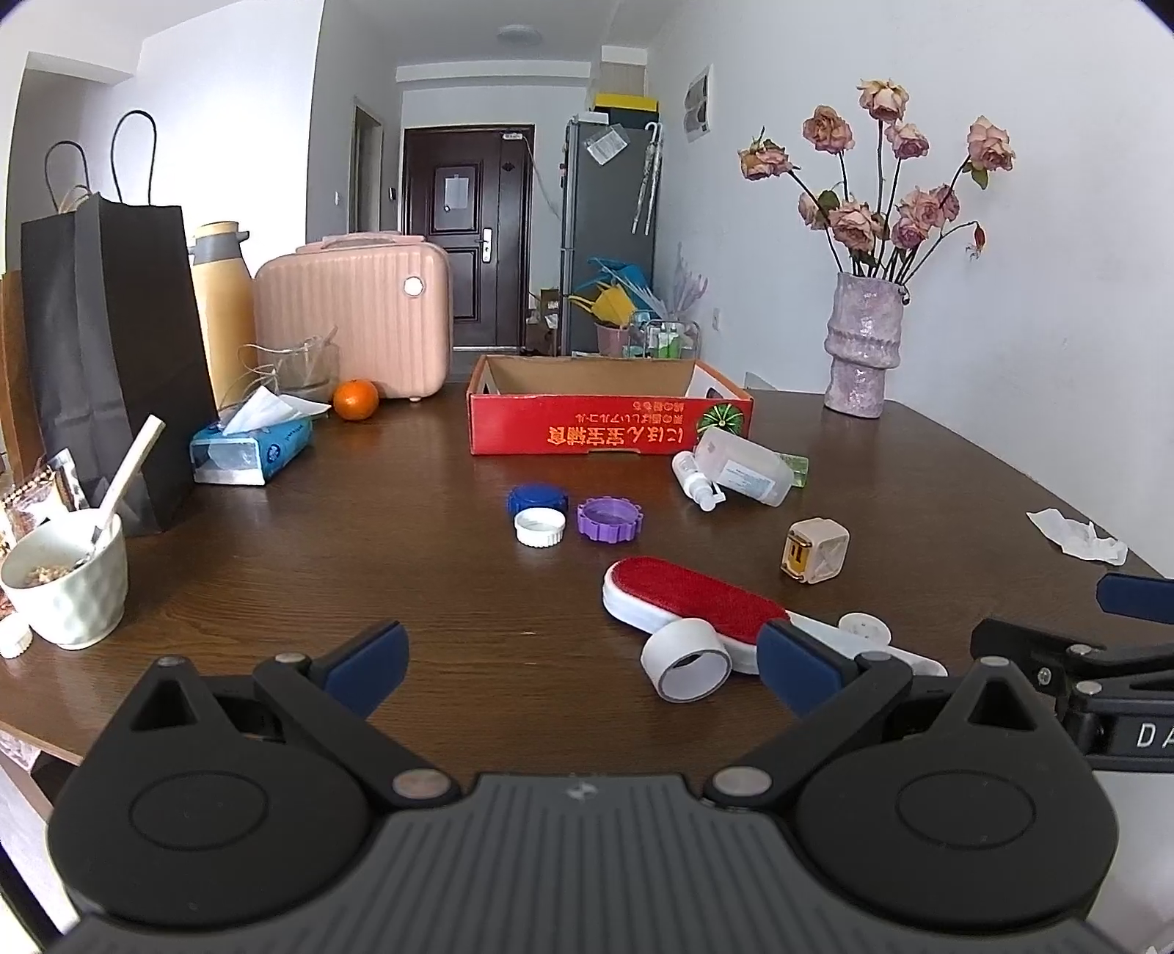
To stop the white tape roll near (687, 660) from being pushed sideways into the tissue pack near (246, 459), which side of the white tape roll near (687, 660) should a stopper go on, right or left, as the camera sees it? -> left
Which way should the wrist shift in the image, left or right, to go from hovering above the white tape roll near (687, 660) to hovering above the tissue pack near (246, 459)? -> left
